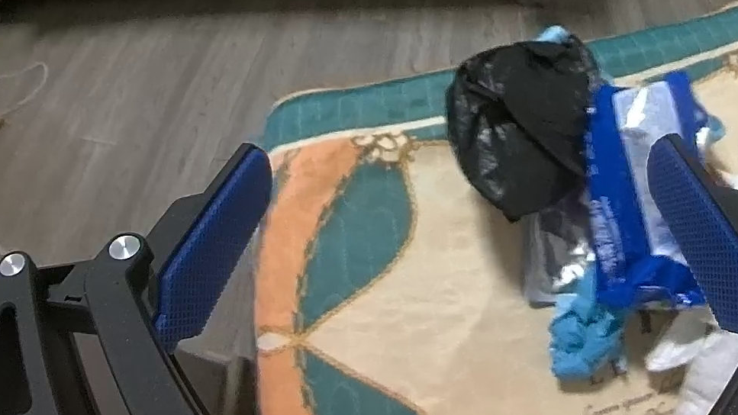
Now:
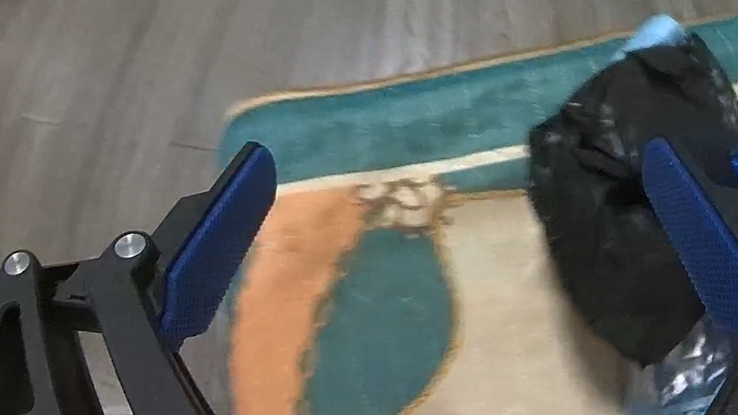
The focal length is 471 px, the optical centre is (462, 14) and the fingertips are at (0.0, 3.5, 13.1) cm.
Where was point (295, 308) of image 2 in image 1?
[307, 214]
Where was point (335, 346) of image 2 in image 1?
[331, 238]
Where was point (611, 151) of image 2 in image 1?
[487, 85]
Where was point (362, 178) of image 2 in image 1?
[358, 132]
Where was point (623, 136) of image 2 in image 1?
[496, 78]
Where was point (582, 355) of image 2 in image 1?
[495, 249]
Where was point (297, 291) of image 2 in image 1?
[309, 202]
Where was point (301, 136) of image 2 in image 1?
[319, 111]
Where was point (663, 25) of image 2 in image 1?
[553, 31]
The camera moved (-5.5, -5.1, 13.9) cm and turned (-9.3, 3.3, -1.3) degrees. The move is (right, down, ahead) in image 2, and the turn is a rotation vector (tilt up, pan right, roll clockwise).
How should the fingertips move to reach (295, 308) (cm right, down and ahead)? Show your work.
Match in image 1: (307, 214)
Lens distortion: too large to triangulate
Depth by eye ~ 18.9 cm
Right of the camera ~ -8.3 cm
Down from the camera ~ 14.6 cm
From the fingertips = (right, down, depth) - fingertips = (-8.3, 14.6, 18.9) - (0.0, 3.5, 13.1) = (-8.3, 11.1, 5.8) cm
Is that point where the fingertips would close? no
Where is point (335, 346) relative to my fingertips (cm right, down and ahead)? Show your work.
Match in image 1: (331, 238)
Lens distortion: too large to triangulate
Depth by eye ~ 17.9 cm
Right of the camera ~ -6.1 cm
Down from the camera ~ 16.0 cm
From the fingertips = (right, down, depth) - fingertips = (-6.1, 16.0, 17.9) - (0.0, 3.5, 13.1) = (-6.1, 12.5, 4.8) cm
Is that point where the fingertips would close? no
